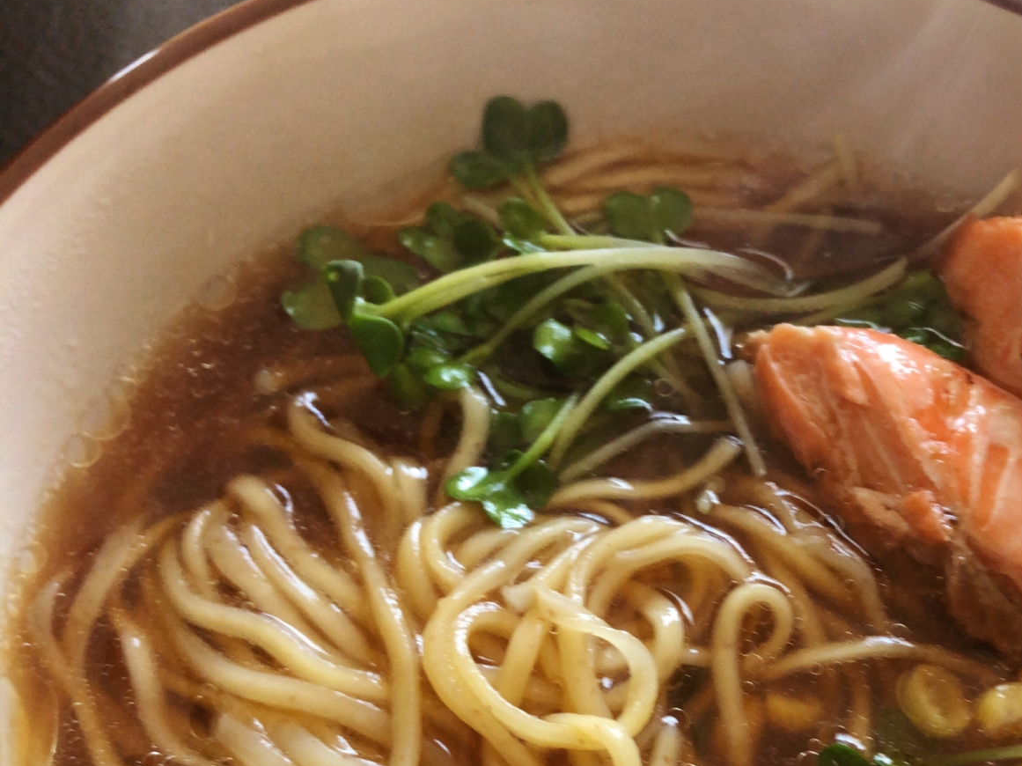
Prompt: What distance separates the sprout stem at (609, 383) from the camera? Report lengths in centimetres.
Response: 21.8 centimetres

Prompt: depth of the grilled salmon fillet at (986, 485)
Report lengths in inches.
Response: 8.2 inches

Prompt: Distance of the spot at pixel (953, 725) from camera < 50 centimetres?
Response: Yes

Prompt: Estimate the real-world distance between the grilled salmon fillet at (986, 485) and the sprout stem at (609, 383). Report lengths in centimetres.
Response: 5.0 centimetres

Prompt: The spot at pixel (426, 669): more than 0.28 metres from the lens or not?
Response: No

